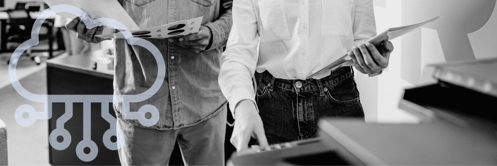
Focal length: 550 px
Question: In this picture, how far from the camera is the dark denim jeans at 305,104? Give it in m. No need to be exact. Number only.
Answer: 1.73

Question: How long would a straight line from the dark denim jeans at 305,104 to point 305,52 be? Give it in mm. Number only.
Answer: 163

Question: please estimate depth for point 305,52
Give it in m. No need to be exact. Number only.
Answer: 1.73

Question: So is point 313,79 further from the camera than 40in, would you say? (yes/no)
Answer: yes

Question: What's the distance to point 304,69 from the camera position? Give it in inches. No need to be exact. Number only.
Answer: 68

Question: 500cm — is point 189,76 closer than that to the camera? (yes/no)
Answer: yes

